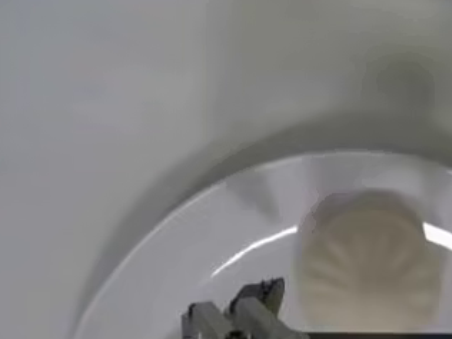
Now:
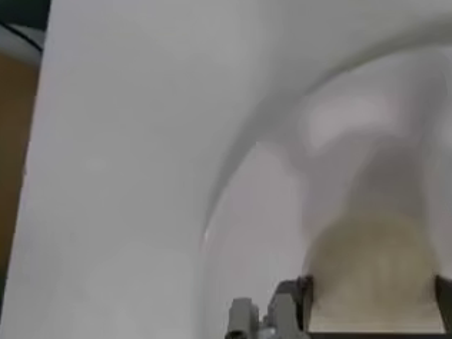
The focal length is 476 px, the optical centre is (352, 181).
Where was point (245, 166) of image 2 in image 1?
[106, 295]
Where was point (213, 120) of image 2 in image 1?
[73, 244]
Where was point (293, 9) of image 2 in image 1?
[152, 119]
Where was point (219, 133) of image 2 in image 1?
[81, 257]
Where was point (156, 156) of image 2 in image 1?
[10, 289]
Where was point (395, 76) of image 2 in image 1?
[263, 182]
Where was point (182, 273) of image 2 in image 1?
out of view
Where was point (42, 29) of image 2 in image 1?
out of view
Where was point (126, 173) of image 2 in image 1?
out of view
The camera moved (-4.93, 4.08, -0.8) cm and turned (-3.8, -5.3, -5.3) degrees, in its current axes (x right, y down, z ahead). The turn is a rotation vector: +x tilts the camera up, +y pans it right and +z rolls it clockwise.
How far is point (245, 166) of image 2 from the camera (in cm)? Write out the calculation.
Match in image 1: (106, 295)
Lens distortion: small
Without the rotation = (106, 295) rotated by (3.8, 5.3, 5.3) degrees = (154, 238)
Disparity in x = 154 − 245 = -91 px
Pixels from centre = 154 − 352 = -198 px
Depth = (focal length × move right − pixels from centre × move ahead) / disparity = (476 × (-4.93) − (-198) × (-0.8)) / (-91) = (-2346.68 − 158.4) / (-91) = -2505.08 / (-91) = 27.5 cm
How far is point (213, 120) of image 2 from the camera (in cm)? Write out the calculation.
Match in image 1: (73, 244)
Lens distortion: small
Without the rotation = (73, 244) rotated by (3.8, 5.3, 5.3) degrees = (127, 187)
Disparity in x = 127 − 213 = -86 px
Pixels from centre = 127 − 352 = -225 px
Depth = (focal length × move right − pixels from centre × move ahead) / disparity = (476 × (-4.93) − (-225) × (-0.8)) / (-86) = (-2346.68 − 180) / (-86) = -2526.68 / (-86) = 29.4 cm
